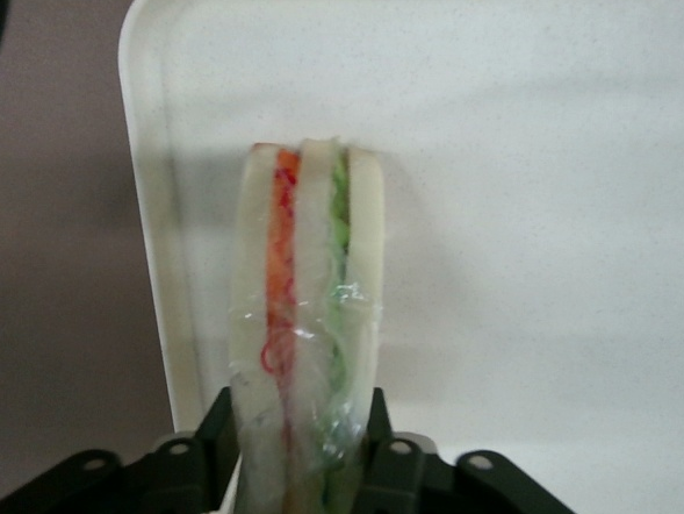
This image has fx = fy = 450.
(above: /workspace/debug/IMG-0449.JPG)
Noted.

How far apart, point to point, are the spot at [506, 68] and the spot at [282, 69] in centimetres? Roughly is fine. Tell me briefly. About 8 centimetres, straight-line.
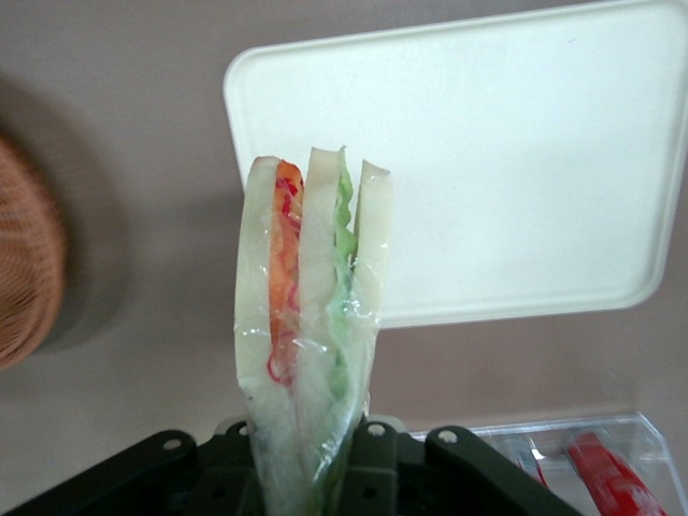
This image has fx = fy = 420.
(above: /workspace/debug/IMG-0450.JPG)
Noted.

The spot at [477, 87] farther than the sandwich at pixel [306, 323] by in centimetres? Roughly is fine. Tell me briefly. Roughly 23 centimetres farther from the camera.
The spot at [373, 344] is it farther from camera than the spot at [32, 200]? No
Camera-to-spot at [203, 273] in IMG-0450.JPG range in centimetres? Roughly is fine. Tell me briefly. Roughly 42 centimetres from the viewpoint.
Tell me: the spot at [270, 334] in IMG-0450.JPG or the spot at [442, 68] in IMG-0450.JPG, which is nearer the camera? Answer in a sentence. That's the spot at [270, 334] in IMG-0450.JPG.
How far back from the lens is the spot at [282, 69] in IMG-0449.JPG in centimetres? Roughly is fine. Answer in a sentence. The spot at [282, 69] in IMG-0449.JPG sits about 16 centimetres away.
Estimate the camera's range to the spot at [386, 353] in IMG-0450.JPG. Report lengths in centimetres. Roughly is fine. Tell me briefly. Roughly 45 centimetres from the viewpoint.
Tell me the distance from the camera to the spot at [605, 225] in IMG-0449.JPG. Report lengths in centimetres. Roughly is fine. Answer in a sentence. The depth is 17 centimetres.
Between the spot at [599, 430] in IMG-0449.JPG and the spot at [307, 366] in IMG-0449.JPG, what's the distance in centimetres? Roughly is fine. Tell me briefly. 16 centimetres
